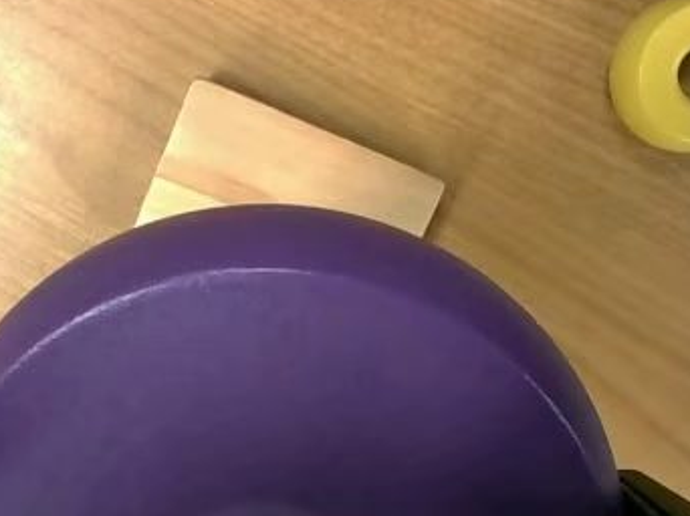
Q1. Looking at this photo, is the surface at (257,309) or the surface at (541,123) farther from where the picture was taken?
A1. The surface at (541,123)

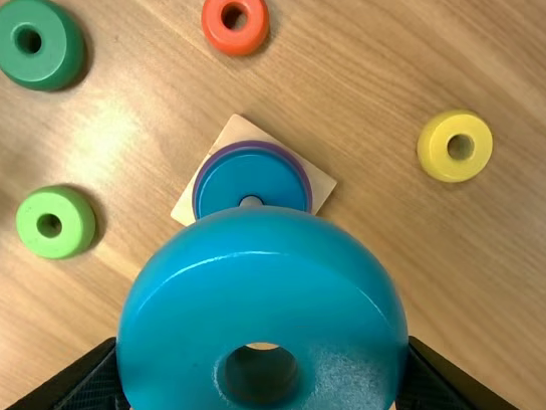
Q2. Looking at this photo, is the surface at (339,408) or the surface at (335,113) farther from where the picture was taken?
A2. The surface at (335,113)

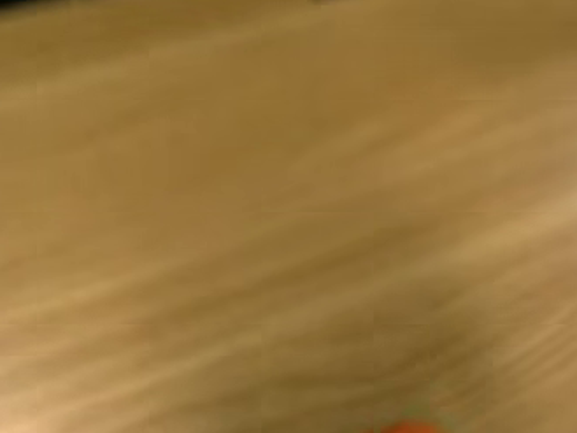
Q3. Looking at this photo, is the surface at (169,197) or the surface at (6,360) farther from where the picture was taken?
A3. The surface at (169,197)

